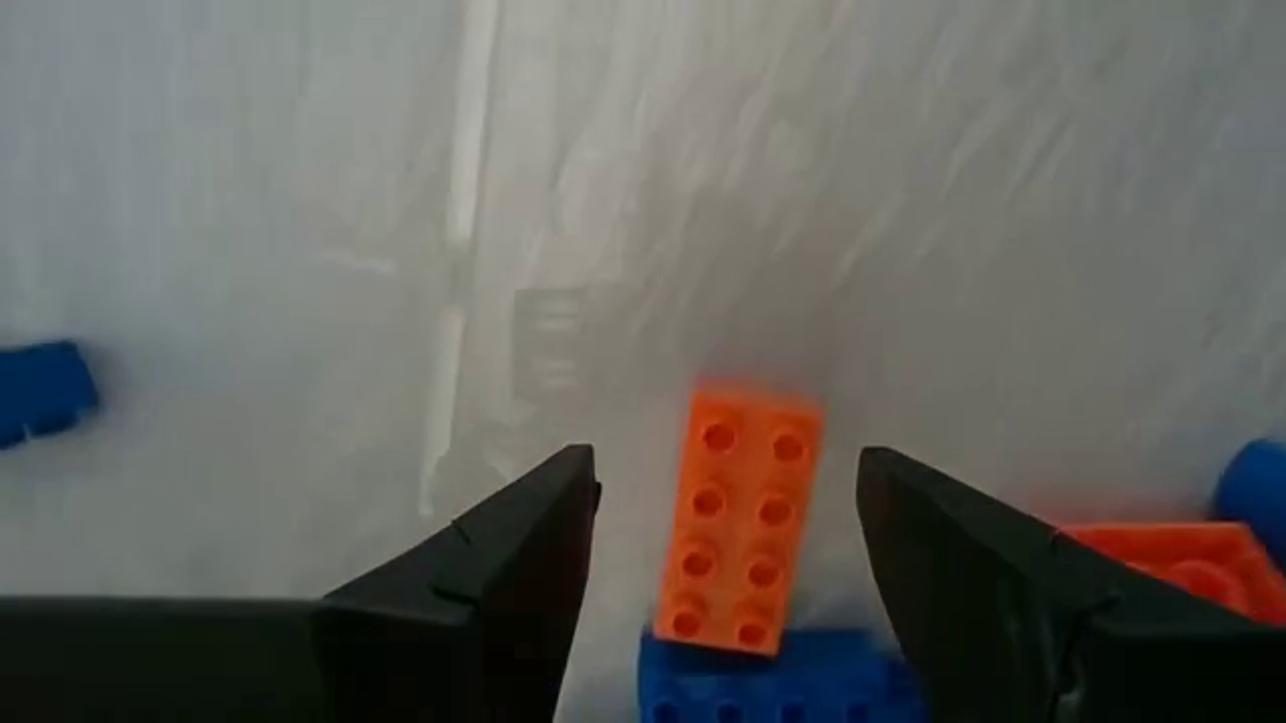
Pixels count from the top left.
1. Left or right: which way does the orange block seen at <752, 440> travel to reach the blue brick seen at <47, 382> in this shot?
Left.
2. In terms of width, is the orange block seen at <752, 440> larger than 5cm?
No.
